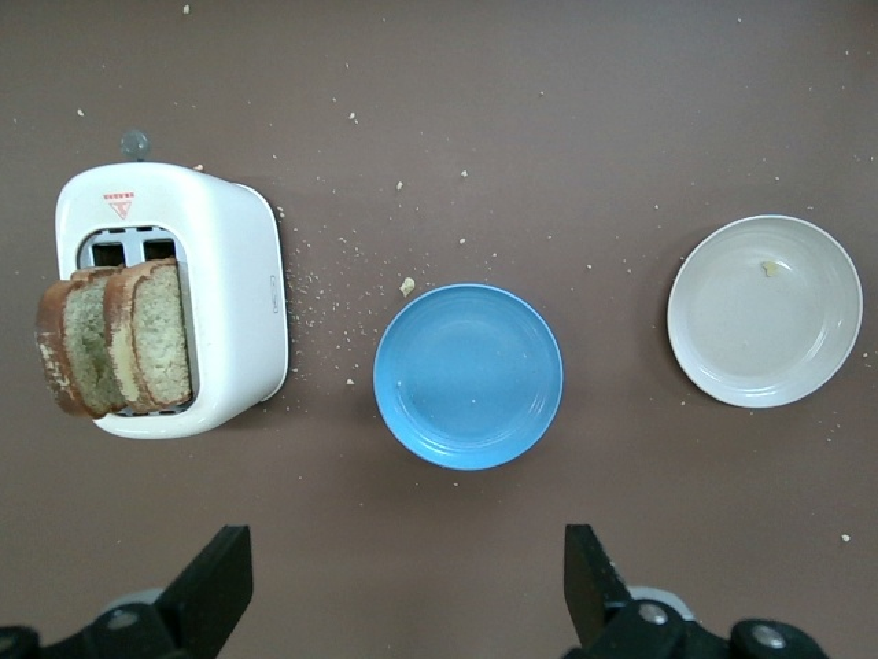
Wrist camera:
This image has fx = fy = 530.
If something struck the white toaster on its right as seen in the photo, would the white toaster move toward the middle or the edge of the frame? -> The edge.
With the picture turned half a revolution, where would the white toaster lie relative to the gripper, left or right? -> Right.
